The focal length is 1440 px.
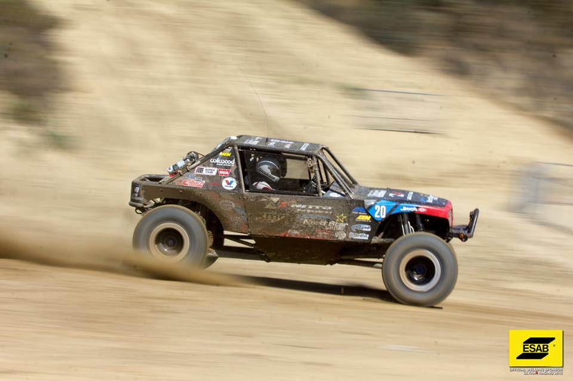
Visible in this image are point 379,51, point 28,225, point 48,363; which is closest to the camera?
point 48,363

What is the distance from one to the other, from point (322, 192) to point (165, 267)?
77.6 inches

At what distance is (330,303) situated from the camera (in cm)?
1539

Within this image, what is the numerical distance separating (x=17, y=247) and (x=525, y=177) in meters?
10.0

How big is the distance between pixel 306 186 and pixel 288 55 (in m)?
20.1

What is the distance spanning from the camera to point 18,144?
29.7 m

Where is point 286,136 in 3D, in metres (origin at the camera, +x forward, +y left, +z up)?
(31.83, 0.01, 1.20)

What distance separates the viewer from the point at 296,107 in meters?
33.3

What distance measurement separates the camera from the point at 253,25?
37562 millimetres

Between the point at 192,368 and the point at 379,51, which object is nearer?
the point at 192,368

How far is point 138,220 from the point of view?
23828 millimetres

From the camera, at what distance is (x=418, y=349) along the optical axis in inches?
485

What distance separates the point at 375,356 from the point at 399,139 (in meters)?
20.0

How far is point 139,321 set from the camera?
41.8ft

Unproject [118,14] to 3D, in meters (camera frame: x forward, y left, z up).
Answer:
(37.19, 4.34, 4.55)

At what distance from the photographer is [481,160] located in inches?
1218

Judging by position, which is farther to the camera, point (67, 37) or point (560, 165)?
point (67, 37)

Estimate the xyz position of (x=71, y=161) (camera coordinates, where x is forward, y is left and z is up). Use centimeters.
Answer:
(2906, 434, 59)

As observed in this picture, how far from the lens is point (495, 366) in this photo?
1183cm

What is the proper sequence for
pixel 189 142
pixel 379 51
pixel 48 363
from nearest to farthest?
pixel 48 363
pixel 189 142
pixel 379 51

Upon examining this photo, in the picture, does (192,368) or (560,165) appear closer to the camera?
(192,368)

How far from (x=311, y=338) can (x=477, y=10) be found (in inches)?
1123

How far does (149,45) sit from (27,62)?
3385 millimetres
